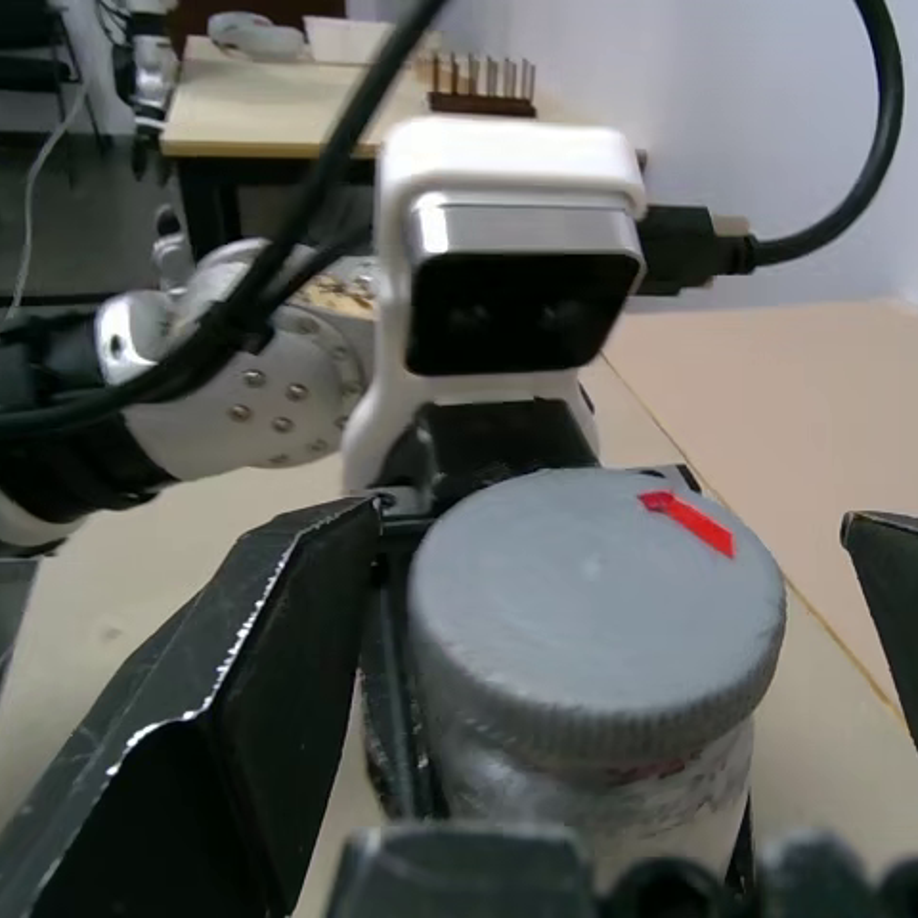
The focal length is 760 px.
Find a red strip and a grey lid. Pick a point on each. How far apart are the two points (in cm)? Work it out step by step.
Red strip: at (660, 502), depth ≈ 10.6 cm
Grey lid: at (588, 632), depth ≈ 8.4 cm
Gap in the image plane ≈ 1.7 cm
Depth gap = 10.6 − 8.4 = 2.2 cm
Straight-line distance = √(gap in the image plane² + depth gap²) = √(1.7² + 2.2²) = 2.8 cm
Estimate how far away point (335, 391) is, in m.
0.22
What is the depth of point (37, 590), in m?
0.36
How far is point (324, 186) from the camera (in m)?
0.13
